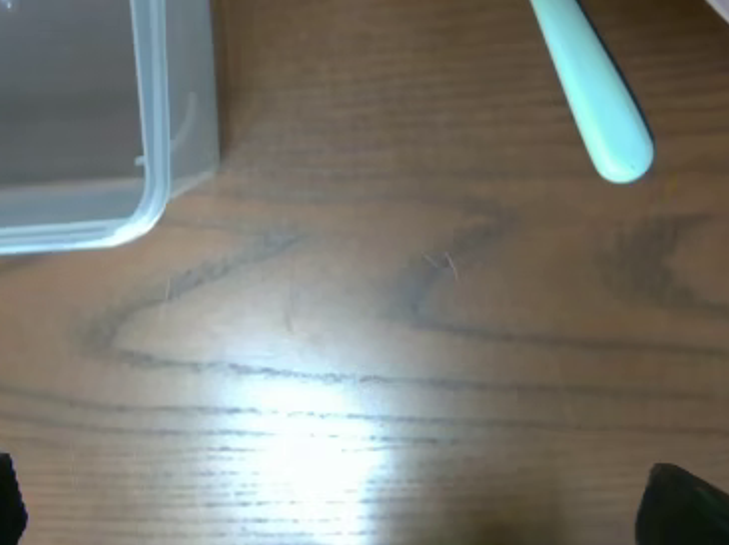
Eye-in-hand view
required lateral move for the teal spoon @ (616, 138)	right
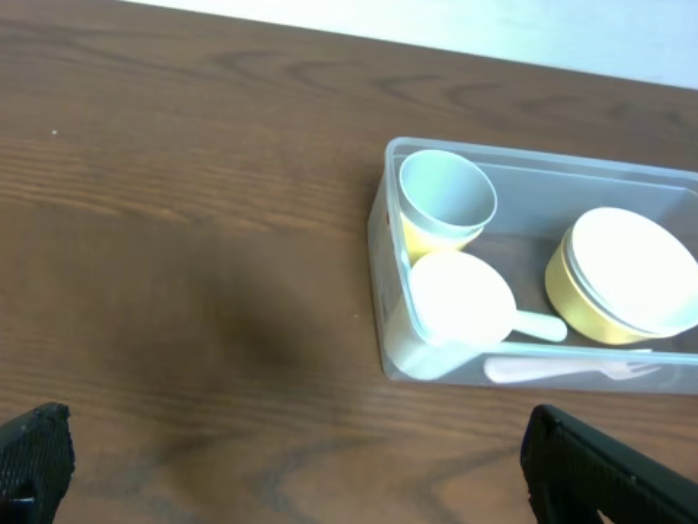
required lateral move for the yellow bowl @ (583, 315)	right
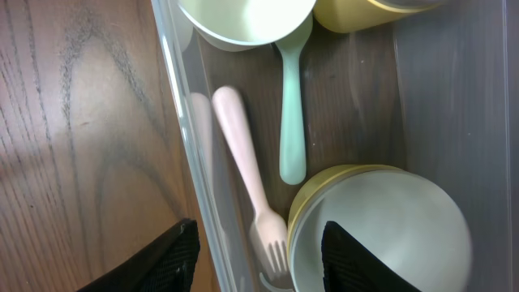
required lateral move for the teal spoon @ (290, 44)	right
